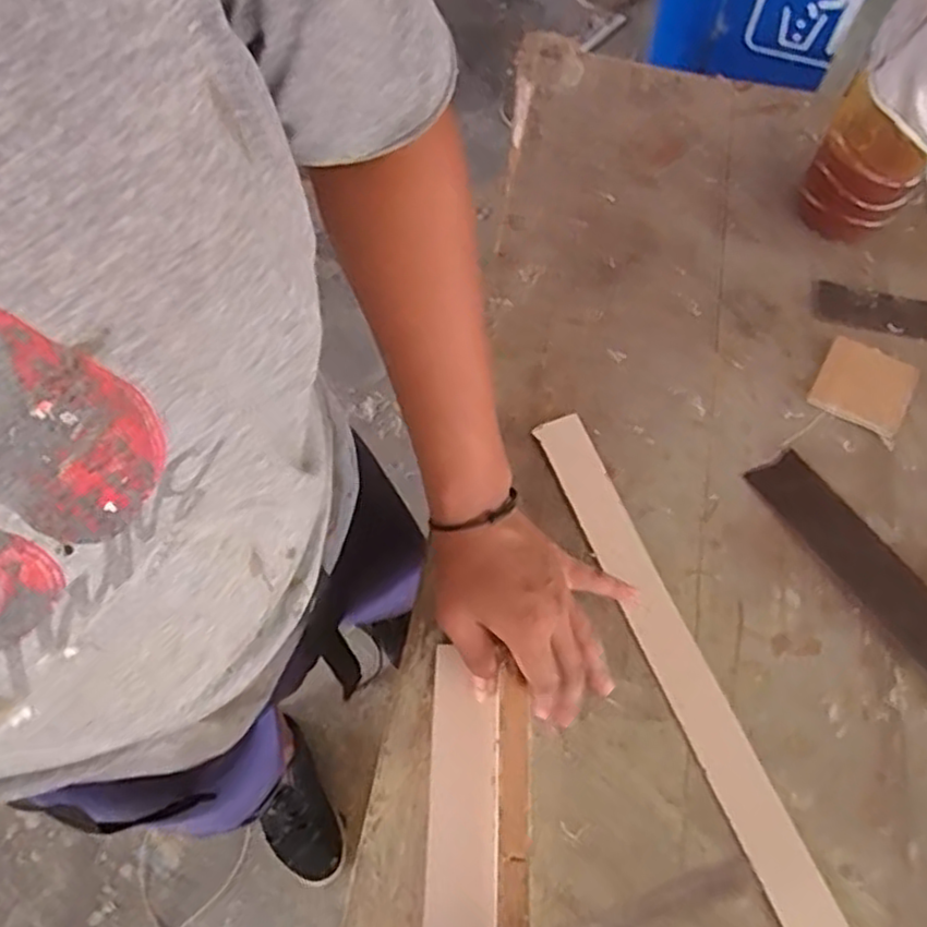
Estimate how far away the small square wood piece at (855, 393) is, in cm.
60.6
